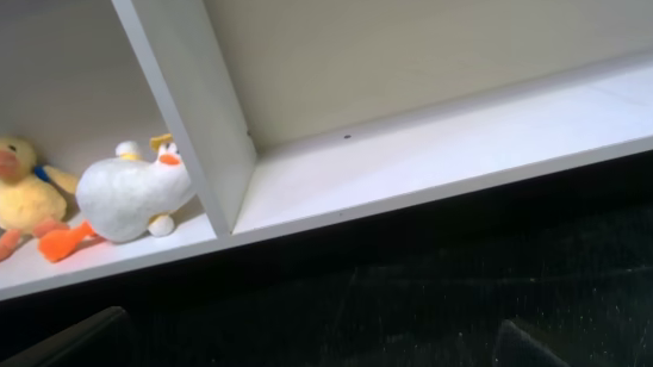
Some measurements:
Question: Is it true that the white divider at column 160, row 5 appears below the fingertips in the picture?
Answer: no

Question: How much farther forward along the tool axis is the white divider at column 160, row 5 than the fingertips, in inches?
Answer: 9.9 in

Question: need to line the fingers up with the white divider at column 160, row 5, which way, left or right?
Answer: left

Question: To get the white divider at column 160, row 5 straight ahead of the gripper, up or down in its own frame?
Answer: up

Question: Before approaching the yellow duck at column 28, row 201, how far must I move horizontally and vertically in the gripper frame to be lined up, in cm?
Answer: left: 31.5 cm and down: 12.4 cm

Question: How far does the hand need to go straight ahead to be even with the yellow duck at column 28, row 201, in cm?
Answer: 28.2 cm

